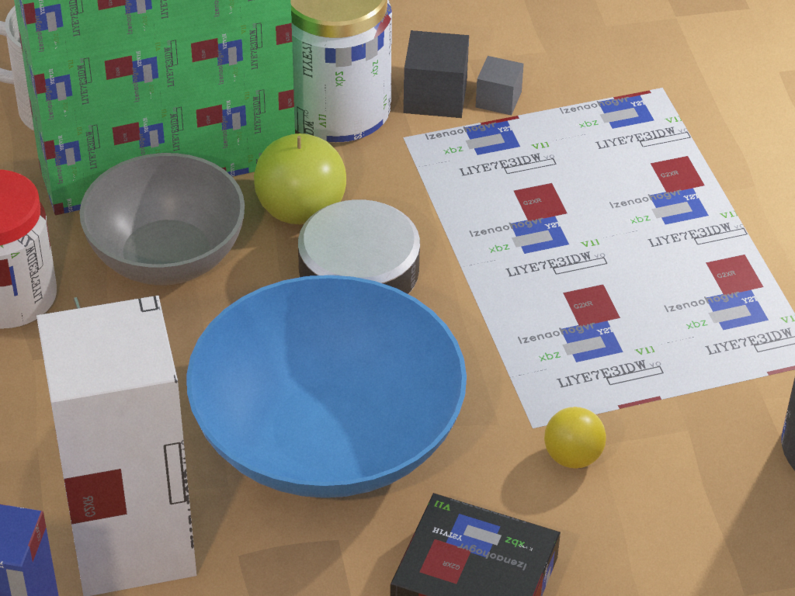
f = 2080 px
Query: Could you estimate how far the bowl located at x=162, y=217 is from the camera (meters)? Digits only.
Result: 1.50
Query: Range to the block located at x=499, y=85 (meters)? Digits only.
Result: 1.57
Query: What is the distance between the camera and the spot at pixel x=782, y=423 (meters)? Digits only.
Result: 1.38
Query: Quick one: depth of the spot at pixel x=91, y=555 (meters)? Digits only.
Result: 1.25
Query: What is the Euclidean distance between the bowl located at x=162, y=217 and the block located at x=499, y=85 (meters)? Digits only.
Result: 0.28
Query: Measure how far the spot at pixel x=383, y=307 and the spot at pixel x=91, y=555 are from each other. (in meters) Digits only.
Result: 0.27
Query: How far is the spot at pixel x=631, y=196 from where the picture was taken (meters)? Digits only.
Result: 1.53
